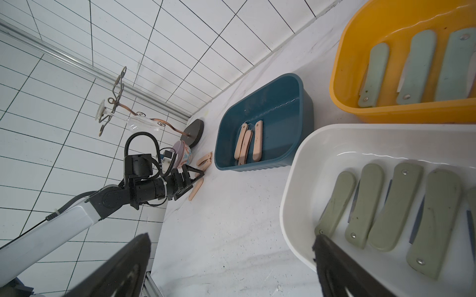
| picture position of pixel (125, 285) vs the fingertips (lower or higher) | Lower |
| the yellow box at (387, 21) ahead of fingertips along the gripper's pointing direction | 22.5cm |
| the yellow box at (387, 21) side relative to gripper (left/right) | Right |
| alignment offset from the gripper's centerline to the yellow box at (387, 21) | Right: 22.0cm, then up: 13.4cm |
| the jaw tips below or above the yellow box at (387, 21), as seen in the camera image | Below |
